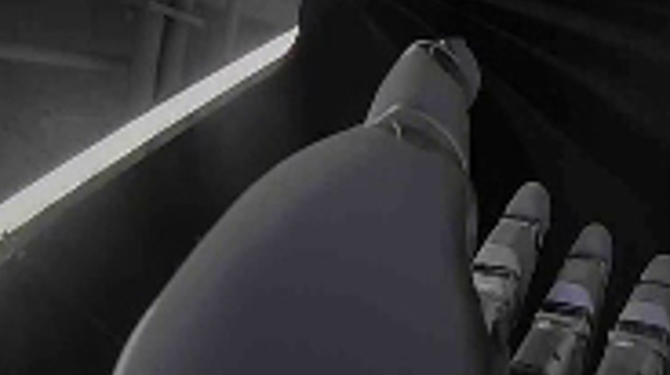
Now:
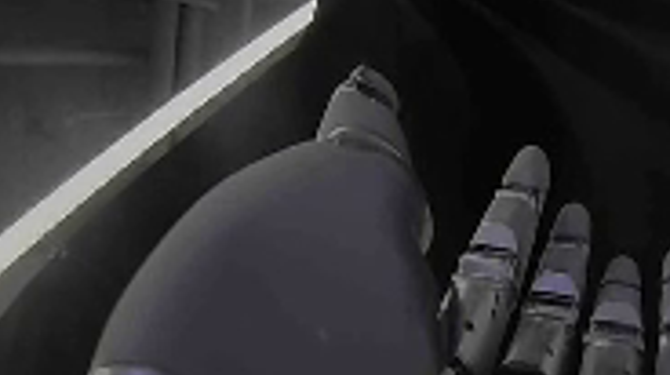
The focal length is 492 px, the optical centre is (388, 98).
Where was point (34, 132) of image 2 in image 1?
[11, 128]
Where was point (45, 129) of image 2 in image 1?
[23, 126]
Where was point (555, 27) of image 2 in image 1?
[530, 76]
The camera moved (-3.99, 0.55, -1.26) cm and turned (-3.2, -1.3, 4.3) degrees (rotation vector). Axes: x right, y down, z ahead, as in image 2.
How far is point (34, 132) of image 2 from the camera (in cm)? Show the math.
In image 1: (11, 128)
Lens distortion: too large to triangulate
Depth by eye ≈ 196.0 cm
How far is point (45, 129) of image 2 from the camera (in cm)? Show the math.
In image 1: (23, 126)
Lens distortion: too large to triangulate
Depth by eye ≈ 200.2 cm
